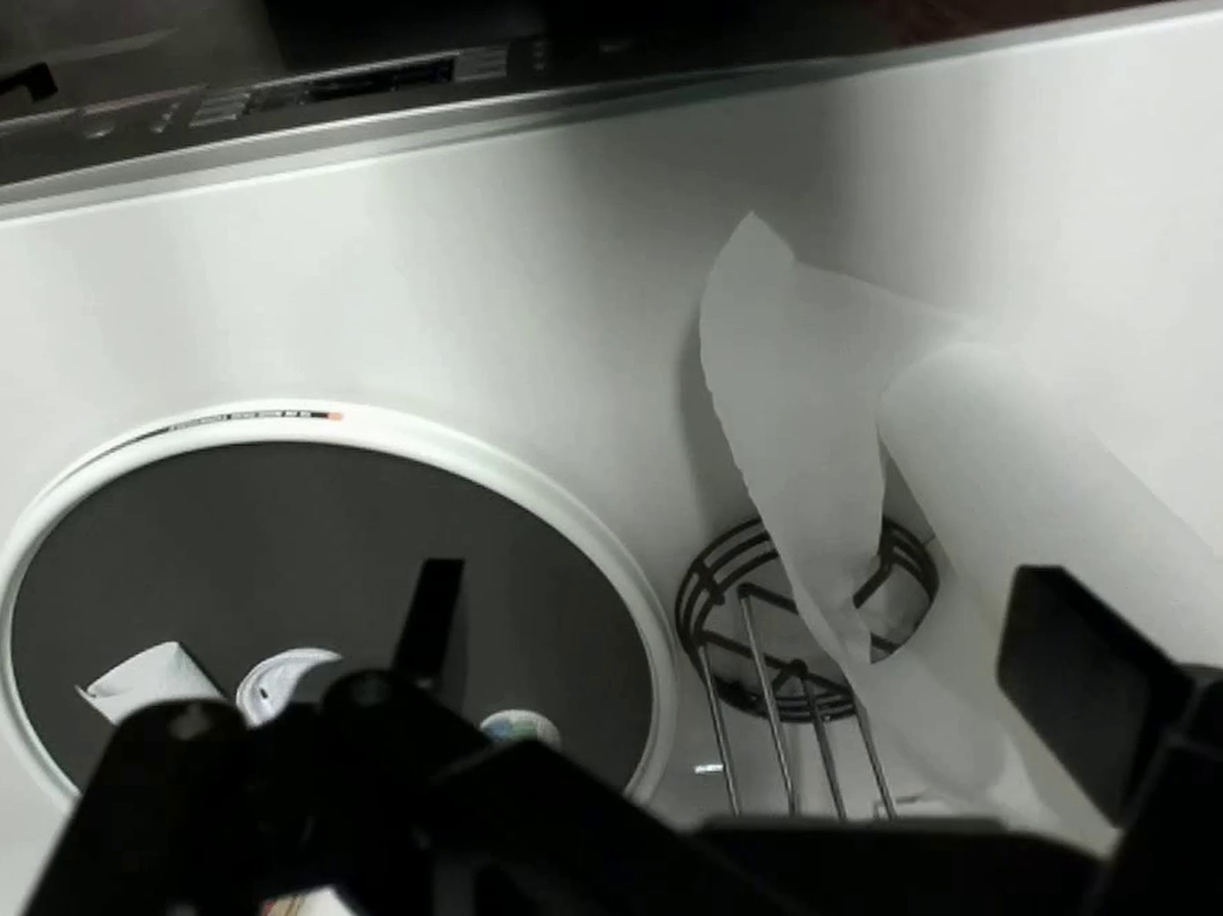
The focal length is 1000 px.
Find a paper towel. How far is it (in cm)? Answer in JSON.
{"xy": [158, 676], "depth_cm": 63.9}
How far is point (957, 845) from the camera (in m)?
0.093
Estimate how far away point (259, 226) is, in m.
0.506
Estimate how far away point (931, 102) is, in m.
0.472
